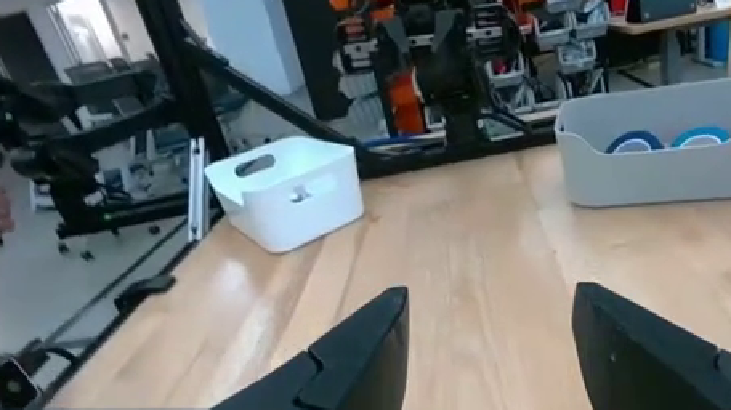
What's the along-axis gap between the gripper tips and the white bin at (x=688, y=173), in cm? About 36.1 cm, forward only.
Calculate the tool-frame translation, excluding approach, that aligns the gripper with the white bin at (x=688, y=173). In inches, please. Move 8.5 in right and 2.9 in down.
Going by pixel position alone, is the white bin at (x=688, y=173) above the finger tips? Yes.
